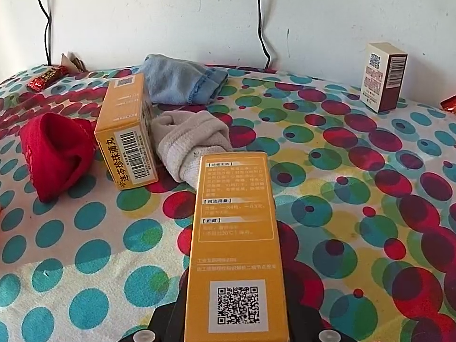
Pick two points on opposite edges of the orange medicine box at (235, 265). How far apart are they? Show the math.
Real size ≈ 2.9 cm
Opposite edges: (190, 265), (281, 265)
Apparent size = 281 − 190 = 91 px
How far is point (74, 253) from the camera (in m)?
0.158
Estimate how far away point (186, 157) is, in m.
0.170
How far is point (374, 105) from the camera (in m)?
0.242
